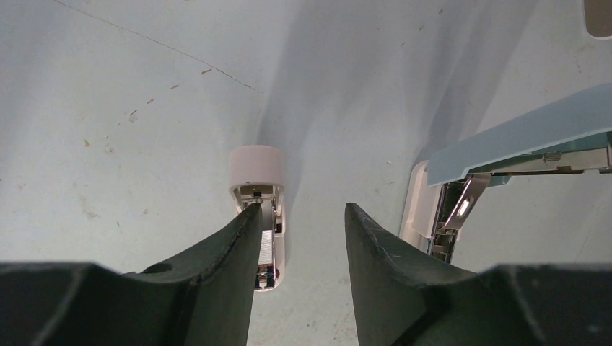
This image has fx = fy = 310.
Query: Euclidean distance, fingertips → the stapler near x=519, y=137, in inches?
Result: 3.7 inches
